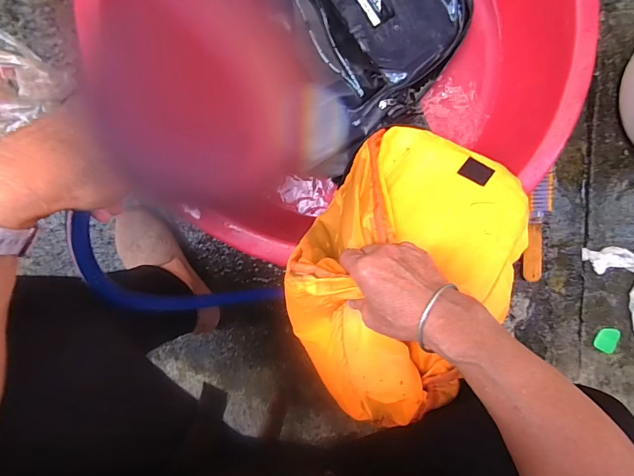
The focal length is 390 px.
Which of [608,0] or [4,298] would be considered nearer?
[4,298]

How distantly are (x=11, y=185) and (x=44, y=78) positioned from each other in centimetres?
55.4

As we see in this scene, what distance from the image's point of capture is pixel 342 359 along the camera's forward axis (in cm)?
42.4

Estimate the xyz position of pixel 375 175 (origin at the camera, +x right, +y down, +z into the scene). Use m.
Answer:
(0.071, -0.074, 0.457)

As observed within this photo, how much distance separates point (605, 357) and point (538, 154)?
18.15 inches

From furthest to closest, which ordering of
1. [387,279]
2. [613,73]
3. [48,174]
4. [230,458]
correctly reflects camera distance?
1. [613,73]
2. [230,458]
3. [387,279]
4. [48,174]

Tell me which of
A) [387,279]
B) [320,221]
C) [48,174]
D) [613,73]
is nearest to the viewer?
[48,174]

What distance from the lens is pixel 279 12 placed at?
1.897 ft

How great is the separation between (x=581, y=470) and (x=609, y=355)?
606 mm

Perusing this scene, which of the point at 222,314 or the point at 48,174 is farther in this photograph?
the point at 222,314

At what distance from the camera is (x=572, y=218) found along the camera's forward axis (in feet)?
2.230

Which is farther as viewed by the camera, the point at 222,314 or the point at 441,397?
the point at 222,314

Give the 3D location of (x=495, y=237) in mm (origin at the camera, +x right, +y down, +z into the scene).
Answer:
(213, -1, 443)

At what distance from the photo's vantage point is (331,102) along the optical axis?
23.40 inches

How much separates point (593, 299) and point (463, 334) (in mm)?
565

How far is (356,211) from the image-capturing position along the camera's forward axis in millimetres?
447

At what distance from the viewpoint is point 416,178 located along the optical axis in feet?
1.680

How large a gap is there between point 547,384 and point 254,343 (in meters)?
0.528

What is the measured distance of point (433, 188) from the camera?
0.498m

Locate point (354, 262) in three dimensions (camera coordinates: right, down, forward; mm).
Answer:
(36, 22, 356)

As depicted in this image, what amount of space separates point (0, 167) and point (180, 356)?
0.551m

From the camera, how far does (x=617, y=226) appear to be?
26.17 inches

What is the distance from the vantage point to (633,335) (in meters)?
0.687
